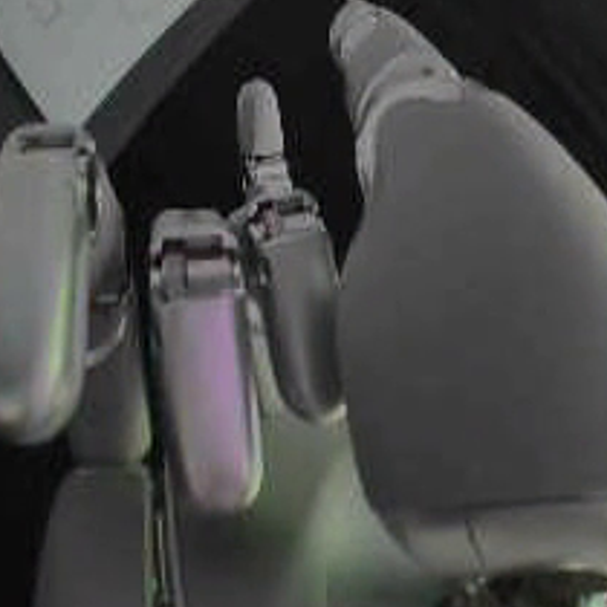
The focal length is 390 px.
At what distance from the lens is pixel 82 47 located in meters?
0.165

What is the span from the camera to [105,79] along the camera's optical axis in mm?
202

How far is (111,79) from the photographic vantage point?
207mm

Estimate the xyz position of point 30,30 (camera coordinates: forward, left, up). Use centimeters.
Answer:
(12.5, 11.9, 8.1)

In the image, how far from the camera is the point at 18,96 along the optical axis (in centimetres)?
14.7

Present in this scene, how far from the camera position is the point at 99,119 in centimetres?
24.2

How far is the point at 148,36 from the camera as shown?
0.212m

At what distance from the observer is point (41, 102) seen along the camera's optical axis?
0.529 ft

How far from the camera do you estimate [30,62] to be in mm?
137

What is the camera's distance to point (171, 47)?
26.9 centimetres
